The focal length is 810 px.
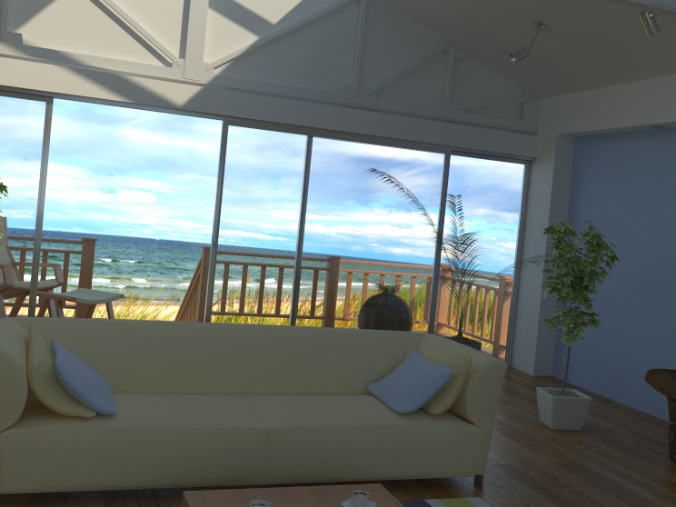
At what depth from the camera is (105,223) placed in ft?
41.7

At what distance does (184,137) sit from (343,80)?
6555 mm

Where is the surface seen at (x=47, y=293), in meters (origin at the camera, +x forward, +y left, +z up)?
(6.81, 2.38, -0.32)

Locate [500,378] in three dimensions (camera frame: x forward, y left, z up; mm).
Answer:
(4016, -814, -627)

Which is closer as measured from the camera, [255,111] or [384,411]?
[384,411]

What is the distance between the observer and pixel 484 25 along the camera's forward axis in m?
6.48

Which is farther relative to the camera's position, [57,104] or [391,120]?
[57,104]

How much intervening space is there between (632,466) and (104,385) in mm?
2977

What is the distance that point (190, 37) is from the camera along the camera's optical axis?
21.0 ft

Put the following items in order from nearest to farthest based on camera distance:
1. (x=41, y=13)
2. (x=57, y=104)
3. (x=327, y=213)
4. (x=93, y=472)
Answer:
(x=93, y=472), (x=41, y=13), (x=327, y=213), (x=57, y=104)

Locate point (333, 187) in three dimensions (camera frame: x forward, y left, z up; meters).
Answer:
(6.91, 0.04, 0.57)

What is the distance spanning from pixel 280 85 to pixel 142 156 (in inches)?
262

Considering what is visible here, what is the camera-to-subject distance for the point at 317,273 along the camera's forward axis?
22.7 feet

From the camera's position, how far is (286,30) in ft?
21.8

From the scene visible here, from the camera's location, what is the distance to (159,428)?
3.48m

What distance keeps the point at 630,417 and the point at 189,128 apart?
900 cm

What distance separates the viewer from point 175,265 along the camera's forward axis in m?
13.1

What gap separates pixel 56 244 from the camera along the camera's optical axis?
12485mm

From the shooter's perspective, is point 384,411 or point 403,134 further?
point 403,134

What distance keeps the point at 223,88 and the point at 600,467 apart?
408 centimetres

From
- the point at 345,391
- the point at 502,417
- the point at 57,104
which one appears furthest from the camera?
the point at 57,104

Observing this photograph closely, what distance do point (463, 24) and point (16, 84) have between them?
3521 millimetres

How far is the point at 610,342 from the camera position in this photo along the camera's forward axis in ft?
21.5
